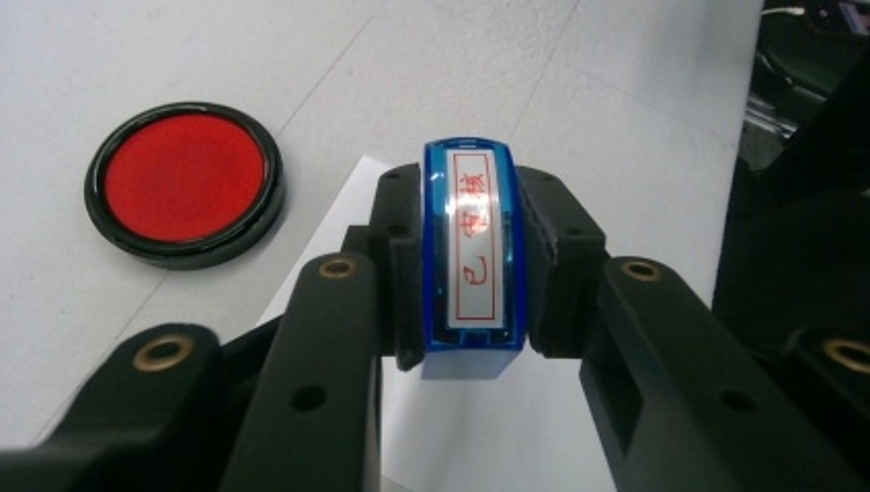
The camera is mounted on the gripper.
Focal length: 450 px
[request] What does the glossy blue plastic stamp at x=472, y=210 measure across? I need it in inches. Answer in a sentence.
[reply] The glossy blue plastic stamp at x=472, y=210 is roughly 0.8 inches across.
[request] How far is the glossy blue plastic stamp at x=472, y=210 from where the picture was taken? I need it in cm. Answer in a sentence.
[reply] Along the camera's viewing axis, the glossy blue plastic stamp at x=472, y=210 is 8.5 centimeters out.
